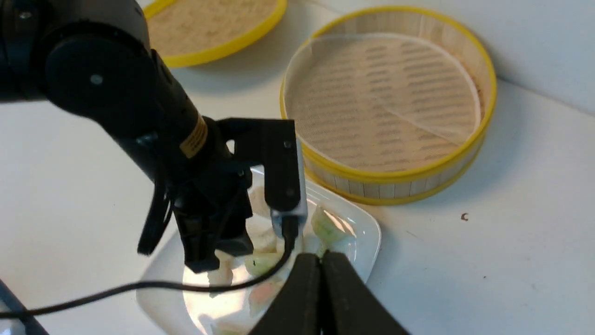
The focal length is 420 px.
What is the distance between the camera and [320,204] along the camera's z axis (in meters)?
0.531

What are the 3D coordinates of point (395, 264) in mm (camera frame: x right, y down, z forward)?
(104, 104, 491)

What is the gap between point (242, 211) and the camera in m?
0.365

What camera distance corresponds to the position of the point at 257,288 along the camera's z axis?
487mm

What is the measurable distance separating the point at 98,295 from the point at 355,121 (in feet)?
1.288

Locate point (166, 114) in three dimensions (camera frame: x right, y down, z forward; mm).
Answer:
(-83, -36, 252)

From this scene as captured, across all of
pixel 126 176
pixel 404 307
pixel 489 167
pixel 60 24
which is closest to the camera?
pixel 60 24

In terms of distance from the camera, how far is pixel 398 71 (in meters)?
0.577

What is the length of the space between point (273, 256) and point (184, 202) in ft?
0.641

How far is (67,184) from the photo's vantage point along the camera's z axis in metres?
0.622

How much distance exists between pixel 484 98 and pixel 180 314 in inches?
17.42

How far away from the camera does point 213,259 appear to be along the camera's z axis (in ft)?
1.075

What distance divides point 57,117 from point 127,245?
0.284 m

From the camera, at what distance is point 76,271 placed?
0.552 metres

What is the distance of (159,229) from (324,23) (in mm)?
498

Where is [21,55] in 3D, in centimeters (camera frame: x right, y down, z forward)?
(-13.3, -5.6, 19.6)

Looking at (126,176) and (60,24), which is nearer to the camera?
(60,24)

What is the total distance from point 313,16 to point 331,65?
15.1 centimetres

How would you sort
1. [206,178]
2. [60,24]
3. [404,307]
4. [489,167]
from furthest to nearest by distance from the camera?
1. [489,167]
2. [404,307]
3. [206,178]
4. [60,24]

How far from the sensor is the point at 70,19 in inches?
7.97

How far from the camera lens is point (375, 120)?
1.791ft

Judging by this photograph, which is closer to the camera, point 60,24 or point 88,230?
point 60,24
